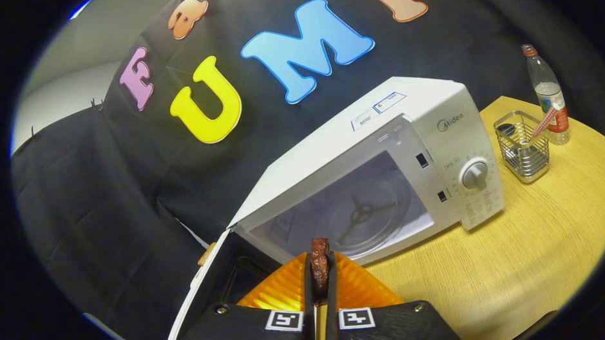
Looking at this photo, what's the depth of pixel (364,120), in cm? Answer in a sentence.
Pixel (364,120) appears at a camera distance of 26.4 cm.
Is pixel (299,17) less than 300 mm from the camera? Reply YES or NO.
NO
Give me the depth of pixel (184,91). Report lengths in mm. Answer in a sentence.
The estimated depth of pixel (184,91) from the camera is 681 mm.
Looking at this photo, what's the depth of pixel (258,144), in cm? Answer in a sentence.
Measured from the camera, pixel (258,144) is 71.5 cm away.
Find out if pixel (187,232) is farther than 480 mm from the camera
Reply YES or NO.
YES
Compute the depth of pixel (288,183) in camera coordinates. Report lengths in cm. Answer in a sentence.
Along the camera's viewing axis, pixel (288,183) is 26.5 cm out.
